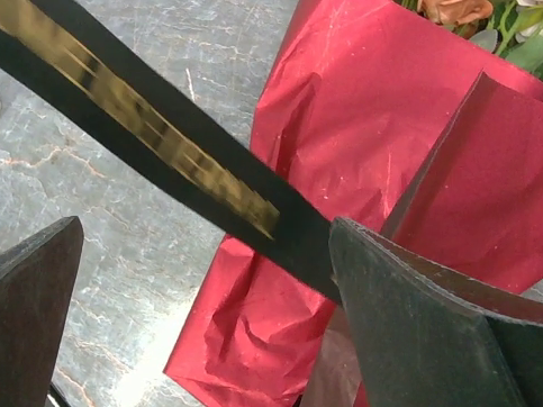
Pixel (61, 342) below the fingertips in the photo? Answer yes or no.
Yes
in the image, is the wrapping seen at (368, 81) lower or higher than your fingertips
Higher
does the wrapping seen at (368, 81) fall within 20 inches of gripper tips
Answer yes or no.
Yes
